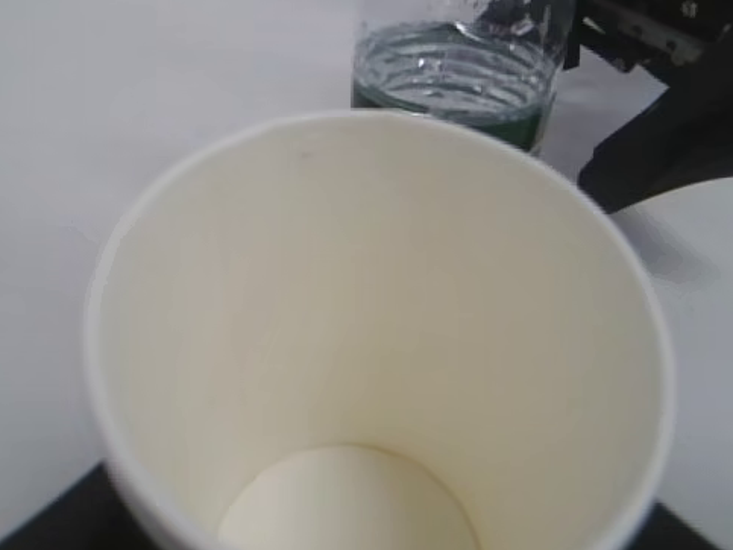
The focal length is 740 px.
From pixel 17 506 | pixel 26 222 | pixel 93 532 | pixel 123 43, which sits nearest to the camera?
pixel 93 532

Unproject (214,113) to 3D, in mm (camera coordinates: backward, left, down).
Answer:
(-327, 67, -71)

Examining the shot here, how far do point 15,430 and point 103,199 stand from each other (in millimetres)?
103

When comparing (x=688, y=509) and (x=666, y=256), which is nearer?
(x=688, y=509)

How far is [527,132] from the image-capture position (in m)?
0.20

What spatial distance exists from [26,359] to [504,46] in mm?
159

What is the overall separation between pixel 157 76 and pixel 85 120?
4.8 centimetres

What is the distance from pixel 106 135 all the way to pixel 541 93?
0.19 metres

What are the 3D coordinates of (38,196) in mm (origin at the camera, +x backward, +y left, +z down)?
(-272, 120, -29)

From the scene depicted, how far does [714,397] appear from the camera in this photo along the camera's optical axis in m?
0.23

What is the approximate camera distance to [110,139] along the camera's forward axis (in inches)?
11.99

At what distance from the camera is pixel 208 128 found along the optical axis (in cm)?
31.6

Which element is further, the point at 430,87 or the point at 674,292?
the point at 674,292

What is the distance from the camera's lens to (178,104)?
0.33 metres

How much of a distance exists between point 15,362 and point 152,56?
19.9 cm

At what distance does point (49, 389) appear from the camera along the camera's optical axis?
207 mm

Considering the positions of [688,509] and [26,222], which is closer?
[688,509]

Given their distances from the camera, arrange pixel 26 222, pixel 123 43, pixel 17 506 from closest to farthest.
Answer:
pixel 17 506, pixel 26 222, pixel 123 43

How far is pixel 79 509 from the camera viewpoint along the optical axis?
84mm

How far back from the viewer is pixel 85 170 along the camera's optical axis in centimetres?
28.6

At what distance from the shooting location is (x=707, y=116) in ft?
0.74

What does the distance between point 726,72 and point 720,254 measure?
9.1 cm

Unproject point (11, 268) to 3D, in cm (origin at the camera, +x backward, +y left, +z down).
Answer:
(-24.3, 11.6, -0.2)
